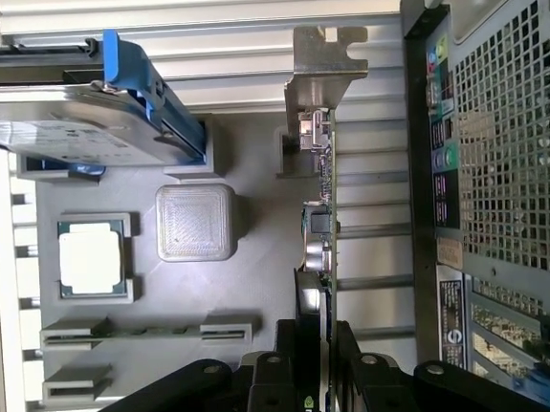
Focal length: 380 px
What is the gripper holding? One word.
Card

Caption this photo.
A black gripper holds a circuit card upright above a grey fixture with computer parts.

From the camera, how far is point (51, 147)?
0.209 m.

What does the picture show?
A robot gripper grasps a green circuit card with a metal bracket, with a processor, a blue-framed hard drive and a memory stick in grey holders to the left and a perforated computer case to the right.

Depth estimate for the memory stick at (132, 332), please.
0.276 m.

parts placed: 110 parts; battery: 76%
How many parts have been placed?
110 parts

